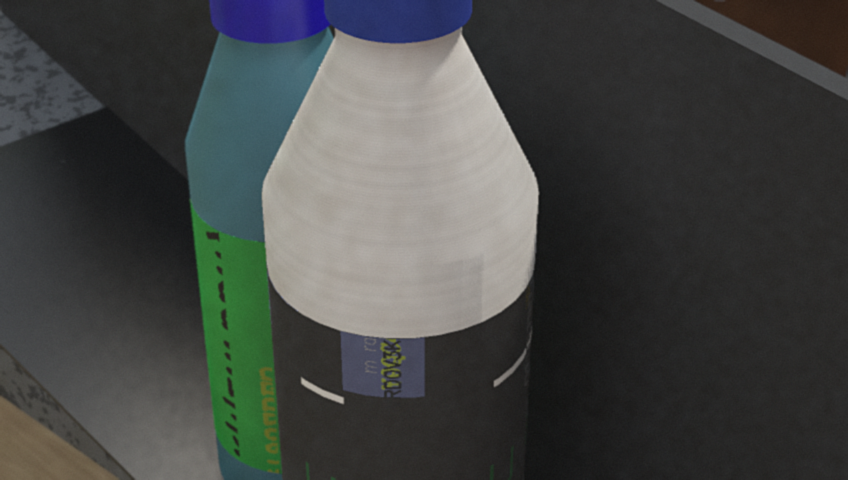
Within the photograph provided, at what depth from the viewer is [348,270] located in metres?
0.31

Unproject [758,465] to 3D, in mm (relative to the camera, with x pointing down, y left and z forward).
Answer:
(51, -76, 341)

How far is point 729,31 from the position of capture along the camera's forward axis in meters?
0.30

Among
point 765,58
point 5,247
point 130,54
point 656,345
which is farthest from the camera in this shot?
point 130,54

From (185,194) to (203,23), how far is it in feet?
0.26

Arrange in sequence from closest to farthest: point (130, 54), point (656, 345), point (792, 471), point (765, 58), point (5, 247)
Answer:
point (765, 58) < point (792, 471) < point (656, 345) < point (5, 247) < point (130, 54)

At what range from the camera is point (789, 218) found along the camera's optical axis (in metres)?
0.31

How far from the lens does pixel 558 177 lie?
368 millimetres

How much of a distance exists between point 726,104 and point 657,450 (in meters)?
0.10

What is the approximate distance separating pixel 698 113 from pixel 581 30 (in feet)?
0.13

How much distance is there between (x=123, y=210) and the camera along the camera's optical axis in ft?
1.82

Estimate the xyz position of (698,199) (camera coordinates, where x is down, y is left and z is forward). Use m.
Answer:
(-0.009, -0.060, 0.327)

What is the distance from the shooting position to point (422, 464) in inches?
13.27

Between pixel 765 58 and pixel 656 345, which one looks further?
pixel 656 345

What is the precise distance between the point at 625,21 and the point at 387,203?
70 millimetres

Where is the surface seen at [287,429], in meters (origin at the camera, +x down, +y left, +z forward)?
(0.044, 0.032, 0.352)

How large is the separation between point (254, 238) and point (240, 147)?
24 millimetres

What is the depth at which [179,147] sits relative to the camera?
0.57 metres

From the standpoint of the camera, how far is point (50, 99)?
2.055 ft

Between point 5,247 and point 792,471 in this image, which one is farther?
point 5,247

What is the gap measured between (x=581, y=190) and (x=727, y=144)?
55mm

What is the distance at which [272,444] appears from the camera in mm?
413
